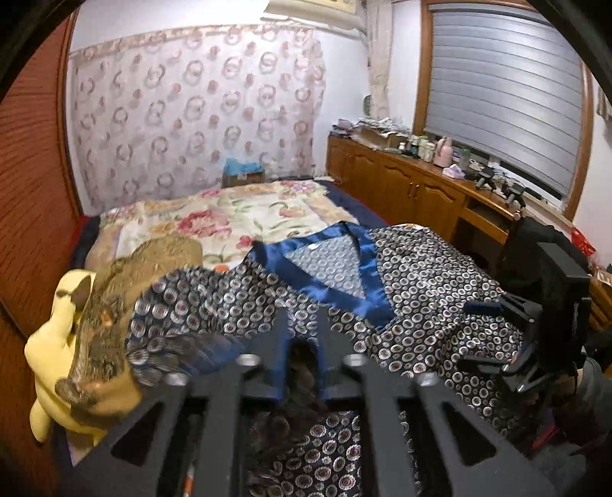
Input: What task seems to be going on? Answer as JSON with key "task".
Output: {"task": "handling or folding a patterned garment on a bed"}
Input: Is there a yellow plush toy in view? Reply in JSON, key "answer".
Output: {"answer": "yes"}
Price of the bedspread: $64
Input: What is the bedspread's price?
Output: $64
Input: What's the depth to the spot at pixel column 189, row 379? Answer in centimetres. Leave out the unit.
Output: 6.5
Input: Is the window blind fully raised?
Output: No, it's lowered.
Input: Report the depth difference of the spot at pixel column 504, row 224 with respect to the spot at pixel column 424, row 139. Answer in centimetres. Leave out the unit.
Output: -63.7
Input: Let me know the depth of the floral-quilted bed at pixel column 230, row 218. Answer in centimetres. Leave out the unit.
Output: 108.8
